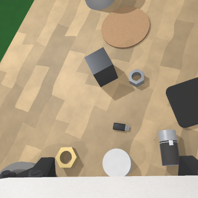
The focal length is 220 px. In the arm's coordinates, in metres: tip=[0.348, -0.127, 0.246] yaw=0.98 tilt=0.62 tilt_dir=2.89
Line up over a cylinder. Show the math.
Cylinder: pixel (117, 163)
Going straight down, the gripper lands at: (139, 174)
Gap right in the picture ≈ -0.031 m
Gap up in the picture ≈ 0.015 m
Picture right, in the arm's axes = (cos(yaw), sin(yaw)) = (cos(0.98), sin(0.98)) = (0.557, 0.830)
Picture up, in the arm's axes = (-sin(yaw), cos(yaw)) = (-0.830, 0.557)
Move = gap right × picture right + gap up × picture up = -0.031 × (0.557, 0.830) + 0.015 × (-0.830, 0.557) = (-0.030, -0.017) m
New position = tip + move = (0.348, -0.127) + (-0.030, -0.017) = (0.318, -0.144) m
Distance to move = √((-0.030)² + (-0.017)²) = 0.034 m
Lined up before the move (within 0.02 m)? 0.034 ≥ 0.02, so no
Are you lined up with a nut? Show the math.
Nut: pixel (62, 156)
Going straight down, the gripper lands at: (139, 174)
Gap right in the picture ≈ -0.126 m
Gap up in the picture ≈ 0.030 m
Picture right, in the arm's axes = (cos(yaw), sin(yaw)) = (cos(0.98), sin(0.98)) = (0.557, 0.830)
Picture up, in the arm's axes = (-sin(yaw), cos(yaw)) = (-0.830, 0.557)
Move = gap right × picture right + gap up × picture up = -0.126 × (0.557, 0.830) + 0.030 × (-0.830, 0.557) = (-0.095, -0.088) m
New position = tip + move = (0.348, -0.127) + (-0.095, -0.088) = (0.253, -0.215) m
Distance to move = √((-0.095)² + (-0.088)²) = 0.129 m
Lined up (within 0.02 m)? 0.129 ≥ 0.02, so no
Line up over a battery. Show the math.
Battery: pixel (168, 147)
Going straight down, the gripper lands at: (139, 174)
Gap right in the picture ≈ 0.045 m
Gap up in the picture ≈ 0.034 m
Picture right, in the arm's axes = (cos(yaw), sin(yaw)) = (cos(0.98), sin(0.98)) = (0.557, 0.830)
Picture up, in the arm's axes = (-sin(yaw), cos(yaw)) = (-0.830, 0.557)
Move = gap right × picture right + gap up × picture up = 0.045 × (0.557, 0.830) + 0.034 × (-0.830, 0.557) = (-0.003, 0.056) m
New position = tip + move = (0.348, -0.127) + (-0.003, 0.056) = (0.345, -0.071) m
Distance to move = √((-0.003)² + 0.056²) = 0.056 m
Lined up before the move (within 0.02 m)? 0.056 ≥ 0.02, so no
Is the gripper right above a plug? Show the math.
Plug: pixel (120, 127)
Going straight down, the gripper lands at: (139, 174)
Gap right in the picture ≈ -0.026 m
Gap up in the picture ≈ 0.073 m
Picture right, in the arm's axes = (cos(yaw), sin(yaw)) = (cos(0.98), sin(0.98)) = (0.557, 0.830)
Picture up, in the arm's axes = (-sin(yaw), cos(yaw)) = (-0.830, 0.557)
Move = gap right × picture right + gap up × picture up = -0.026 × (0.557, 0.830) + 0.073 × (-0.830, 0.557) = (-0.075, 0.019) m
New position = tip + move = (0.348, -0.127) + (-0.075, 0.019) = (0.273, -0.108) m
Distance to move = √((-0.075)² + 0.019²) = 0.077 m
Lined up (within 0.02 m)? 0.077 ≥ 0.02, so no
